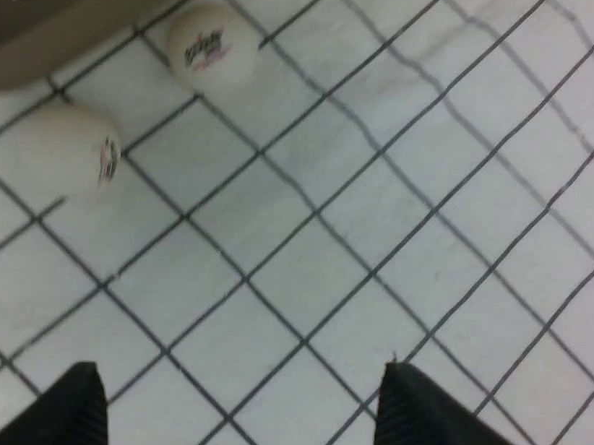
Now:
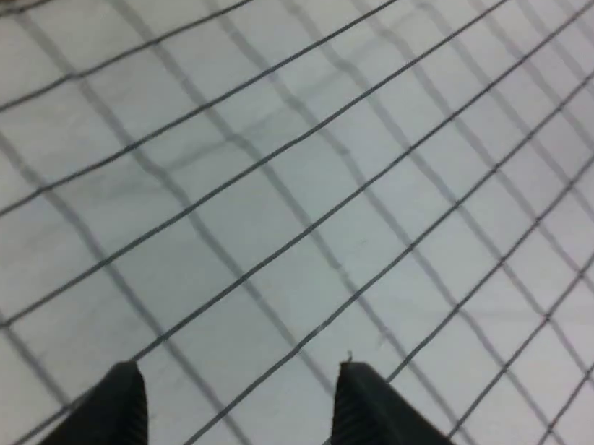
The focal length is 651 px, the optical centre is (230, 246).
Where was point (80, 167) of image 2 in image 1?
[350, 71]
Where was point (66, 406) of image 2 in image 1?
[371, 272]
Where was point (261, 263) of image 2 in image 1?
[508, 135]
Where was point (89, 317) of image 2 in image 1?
[378, 199]
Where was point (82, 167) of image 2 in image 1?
[352, 71]
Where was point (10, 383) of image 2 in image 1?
[330, 255]
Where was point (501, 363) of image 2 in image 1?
out of view
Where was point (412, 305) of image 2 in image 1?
out of view
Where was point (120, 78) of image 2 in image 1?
out of view
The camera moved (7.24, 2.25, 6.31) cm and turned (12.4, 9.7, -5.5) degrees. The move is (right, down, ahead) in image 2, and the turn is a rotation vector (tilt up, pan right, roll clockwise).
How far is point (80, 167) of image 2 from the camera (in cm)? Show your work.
Same point in image 1: (350, 71)
Lens distortion: small
With the camera's turn undone = (350, 71) rotated by (-12.4, -9.7, 5.5) degrees = (245, 224)
Parallax in x = 245 - 80 = 165 px
Pixels from centre = 245 - 230 = 15 px
Depth = (focal length × move right - pixels from centre × move ahead) / parallax = (651 × 7.24 - 15 × 6.31) / 165 = (4713.24 - 94.65) / 165 = 4618.59 / 165 = 28.0 cm
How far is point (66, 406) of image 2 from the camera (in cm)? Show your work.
Same point in image 1: (371, 272)
Lens distortion: small
With the camera's turn undone = (371, 272) rotated by (-12.4, -9.7, 5.5) degrees = (251, 423)
Parallax in x = 251 - 66 = 185 px
Pixels from centre = 251 - 230 = 21 px
Depth = (focal length × move right - pixels from centre × move ahead) / parallax = (651 × 7.24 - 21 × 6.31) / 185 = (4713.24 - 132.51) / 185 = 4580.73 / 185 = 24.8 cm
